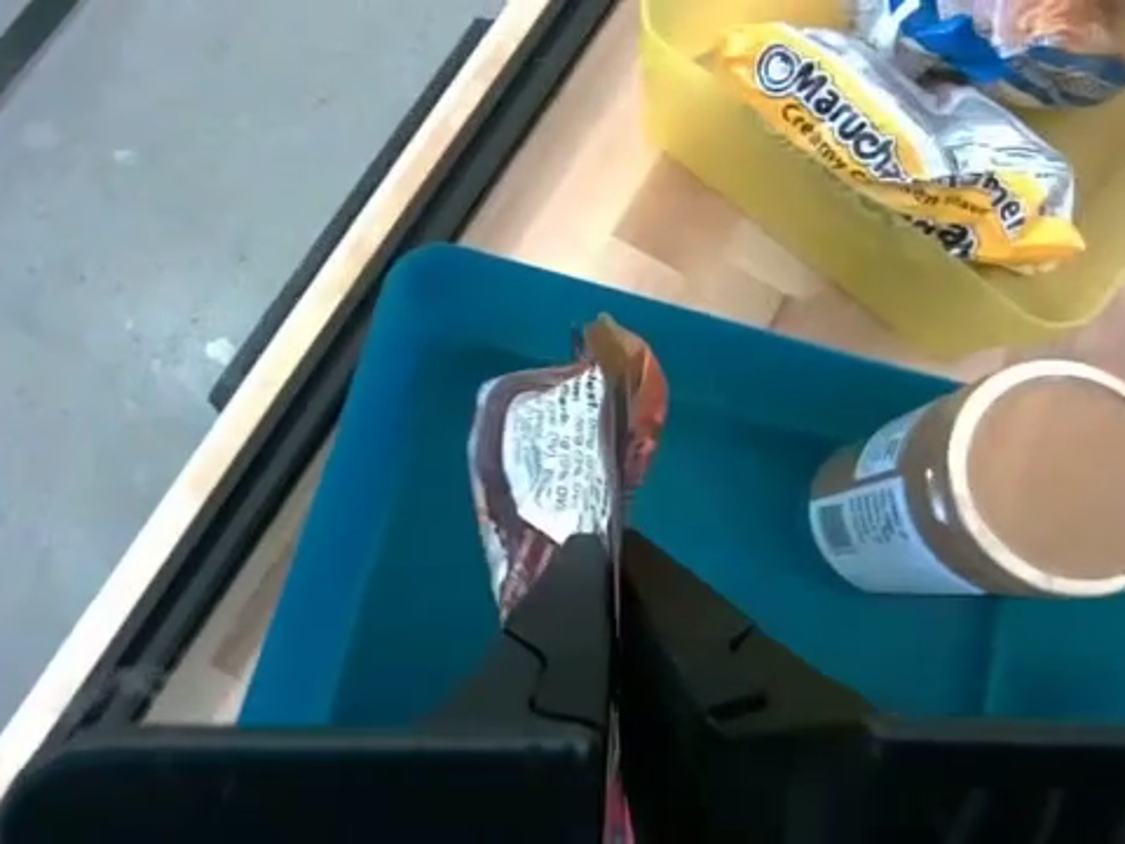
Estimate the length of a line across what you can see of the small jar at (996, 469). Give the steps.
True size ≈ 5.5 cm
Endpoints: (996, 373), (996, 594)
Apparent size = 594 − 373 = 221 px
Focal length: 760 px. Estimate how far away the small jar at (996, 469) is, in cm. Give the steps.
Distance from the camera = focal length × true size ÷ apparent size = 760 × 5.5 ÷ 221 = 18.9 cm
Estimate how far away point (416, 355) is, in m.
0.29
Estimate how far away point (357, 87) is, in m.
1.29
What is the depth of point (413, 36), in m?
1.30
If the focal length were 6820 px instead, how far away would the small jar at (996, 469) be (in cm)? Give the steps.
Distance from the camera = focal length × true size ÷ apparent size = 6820 × 5.5 ÷ 221 = 169.7 cm
